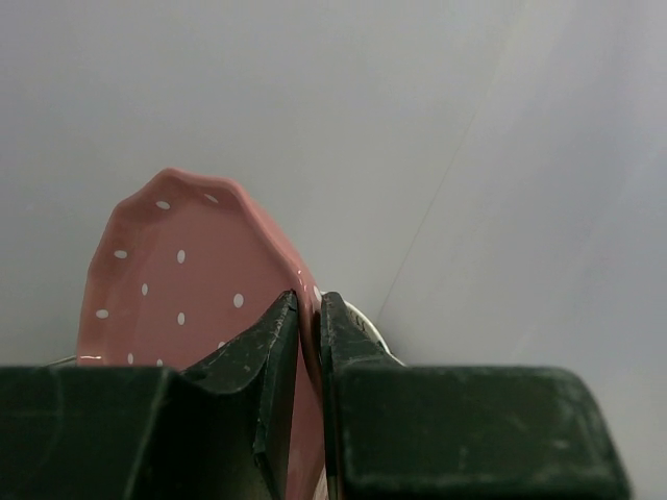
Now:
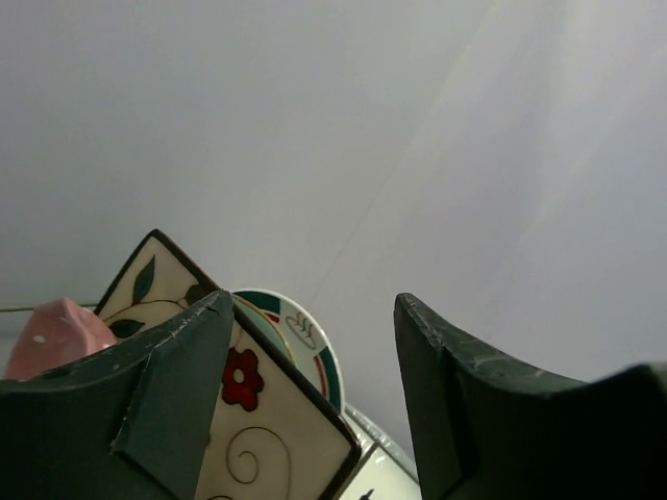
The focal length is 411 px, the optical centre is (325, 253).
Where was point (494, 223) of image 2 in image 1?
[583, 199]
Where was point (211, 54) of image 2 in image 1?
[253, 111]
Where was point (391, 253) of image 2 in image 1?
[471, 241]
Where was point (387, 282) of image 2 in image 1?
[469, 271]
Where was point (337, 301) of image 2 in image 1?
[420, 292]
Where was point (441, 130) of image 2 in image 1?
[513, 105]
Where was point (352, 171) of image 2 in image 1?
[418, 166]
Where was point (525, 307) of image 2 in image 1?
[628, 289]
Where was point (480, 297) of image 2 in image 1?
[574, 280]
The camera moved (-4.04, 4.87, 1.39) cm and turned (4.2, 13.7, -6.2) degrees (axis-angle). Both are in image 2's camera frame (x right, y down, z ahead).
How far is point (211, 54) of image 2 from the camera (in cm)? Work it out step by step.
In image 1: (253, 111)
Lens distortion: small
Corrected for the turn = (253, 111) rotated by (-4.2, -13.7, 6.2) degrees = (164, 123)
Parallax in y = 123 − 54 = 69 px
Pixels from centre = 123 − 253 = -130 px
Depth = (focal length × move down − pixels from centre × move ahead) / parallax = (411 × 4.87 − (-130) × 1.39) / 69 = (2001.57 − (-180.7)) / 69 = 2182.27 / 69 = 31.6 cm
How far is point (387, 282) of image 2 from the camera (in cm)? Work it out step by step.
In image 1: (469, 271)
Lens distortion: small
Corrected for the turn = (469, 271) rotated by (-4.2, -13.7, 6.2) degrees = (362, 309)
Parallax in y = 309 − 282 = 27 px
Pixels from centre = 309 − 253 = 56 px
Depth = (focal length × move down − pixels from centre × move ahead) / parallax = (411 × 4.87 − 56 × 1.39) / 27 = (2001.57 − 77.84) / 27 = 1923.73 / 27 = 71.2 cm
